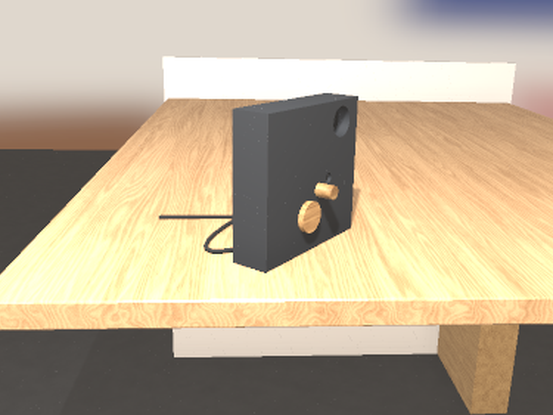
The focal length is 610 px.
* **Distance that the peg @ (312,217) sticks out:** 7 mm
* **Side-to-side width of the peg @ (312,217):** 36 mm
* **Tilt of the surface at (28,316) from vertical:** 0°
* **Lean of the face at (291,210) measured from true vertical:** 1°
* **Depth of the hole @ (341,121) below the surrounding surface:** 15 mm
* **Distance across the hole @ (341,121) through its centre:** 36 mm
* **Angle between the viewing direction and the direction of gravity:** 72°
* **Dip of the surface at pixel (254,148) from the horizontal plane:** 90°
